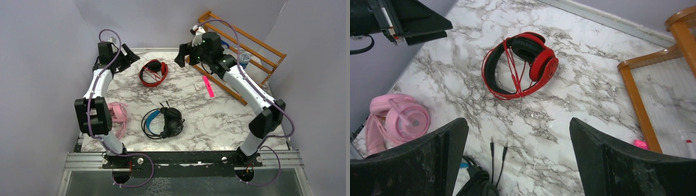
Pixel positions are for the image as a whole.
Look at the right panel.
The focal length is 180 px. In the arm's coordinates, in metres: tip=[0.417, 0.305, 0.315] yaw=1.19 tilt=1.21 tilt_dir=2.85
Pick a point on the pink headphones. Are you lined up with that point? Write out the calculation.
Pink headphones: at (399, 119)
Going straight down, the gripper lands at: (551, 146)
Offset right in the picture ≈ -0.359 m
Offset up in the picture ≈ 0.065 m
Picture right, in the arm's axes = (cos(yaw), sin(yaw)) = (cos(1.19), sin(1.19)) = (0.372, 0.928)
Picture up, in the arm's axes = (-sin(yaw), cos(yaw)) = (-0.928, 0.372)
Move = offset right × picture right + offset up × picture up = -0.359 × (0.372, 0.928) + 0.065 × (-0.928, 0.372) = (-0.194, -0.309) m
New position = tip + move = (0.417, 0.305) + (-0.194, -0.309) = (0.223, -0.004) m
Length of the move = √((-0.194)² + (-0.309)²) = 0.365 m
Lined up (within 0.02 m)? 0.365 ≥ 0.02, so no
